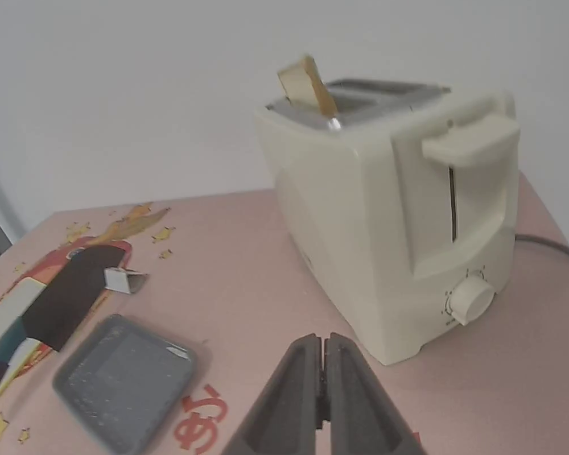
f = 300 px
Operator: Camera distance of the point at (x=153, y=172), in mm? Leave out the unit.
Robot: 565
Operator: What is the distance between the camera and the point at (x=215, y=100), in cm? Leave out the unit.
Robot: 42.0
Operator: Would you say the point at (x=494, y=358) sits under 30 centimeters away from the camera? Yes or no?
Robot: Yes.
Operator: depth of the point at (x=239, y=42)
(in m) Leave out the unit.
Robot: 0.352
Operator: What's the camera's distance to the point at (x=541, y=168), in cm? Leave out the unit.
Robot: 31.3
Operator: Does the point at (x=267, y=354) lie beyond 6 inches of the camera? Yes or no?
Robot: Yes.
